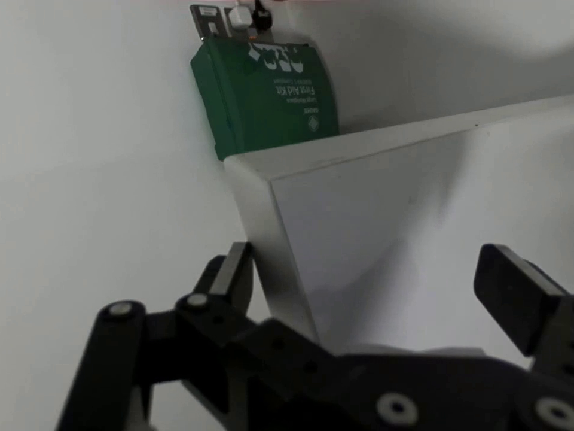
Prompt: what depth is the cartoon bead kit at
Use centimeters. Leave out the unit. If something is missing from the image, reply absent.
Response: absent

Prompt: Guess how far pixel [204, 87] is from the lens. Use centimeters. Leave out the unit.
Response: 86.0

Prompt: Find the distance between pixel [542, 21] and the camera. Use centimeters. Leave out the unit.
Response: 78.2

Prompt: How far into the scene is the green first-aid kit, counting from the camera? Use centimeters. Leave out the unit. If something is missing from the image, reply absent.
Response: 89.9

